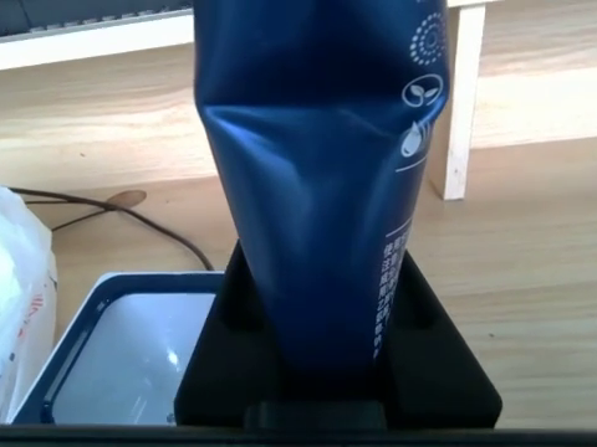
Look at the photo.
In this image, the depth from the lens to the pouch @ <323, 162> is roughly 0.05m.
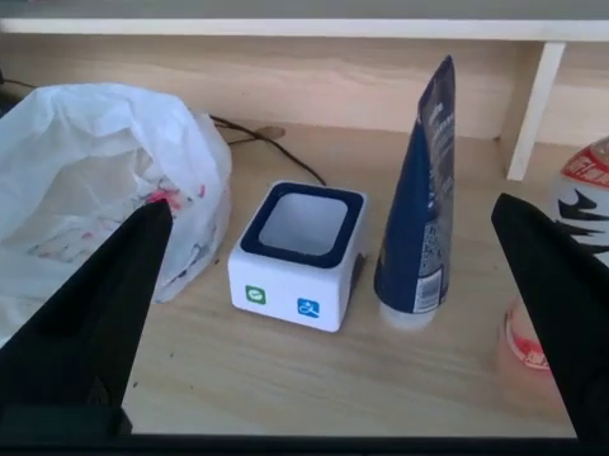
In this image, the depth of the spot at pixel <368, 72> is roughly 0.58m.
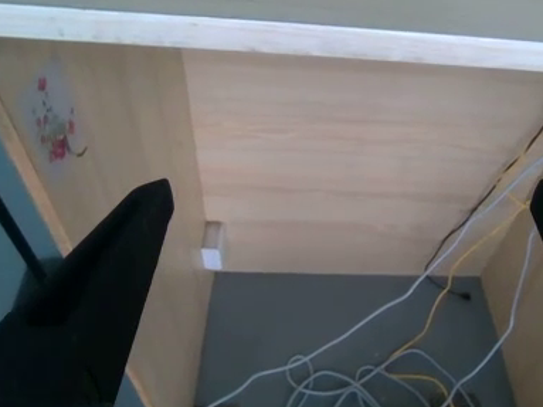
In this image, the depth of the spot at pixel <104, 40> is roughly 0.25m.
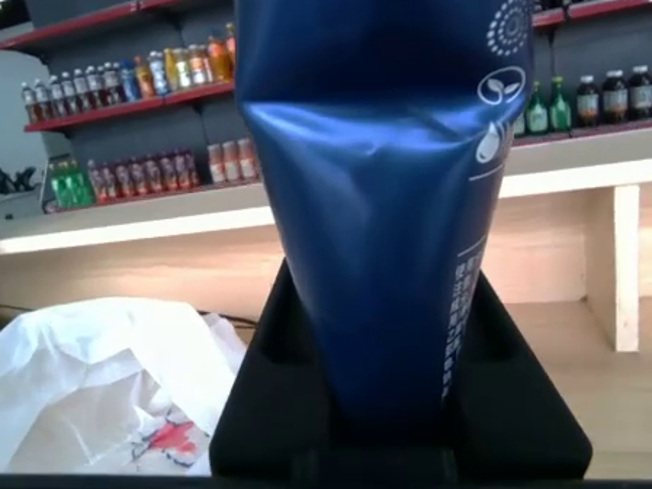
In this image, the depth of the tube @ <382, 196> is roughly 0.05m.
